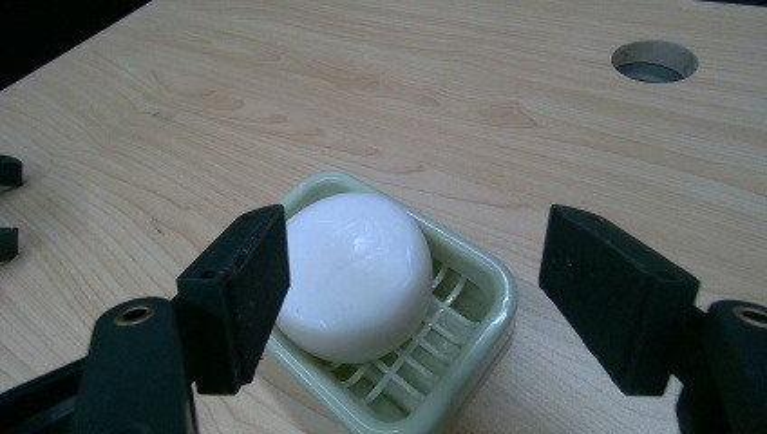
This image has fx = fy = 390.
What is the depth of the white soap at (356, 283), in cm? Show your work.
Actual span ≈ 6.5 cm
Edges: (348, 363), (366, 194)
Span in the image = √((366 − 348)² + (363 − 194)²) = 170 px
Depth = focal length × actual span ÷ span in the image = 390 × 6.5 ÷ 170 = 14.9 cm
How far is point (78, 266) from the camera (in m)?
0.241
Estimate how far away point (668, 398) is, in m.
0.146
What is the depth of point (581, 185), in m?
0.211
